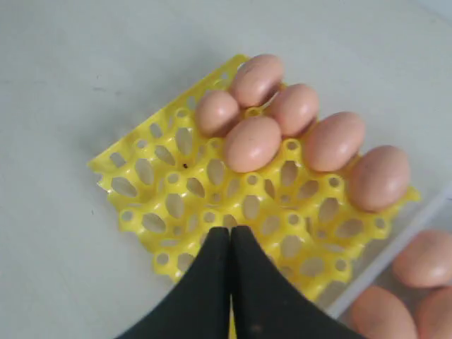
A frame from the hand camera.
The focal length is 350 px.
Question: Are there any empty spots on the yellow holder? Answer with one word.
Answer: Yes

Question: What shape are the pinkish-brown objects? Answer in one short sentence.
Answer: They are oval, like eggs.

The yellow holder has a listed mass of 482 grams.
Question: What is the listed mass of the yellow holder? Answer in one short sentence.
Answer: The yellow holder's listed mass is 482 grams.

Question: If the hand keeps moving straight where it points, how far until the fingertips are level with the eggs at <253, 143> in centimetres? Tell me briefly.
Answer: 16.2 centimeters from the fingertips.

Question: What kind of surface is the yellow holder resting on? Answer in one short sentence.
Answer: It is resting on a plain, light grey surface.

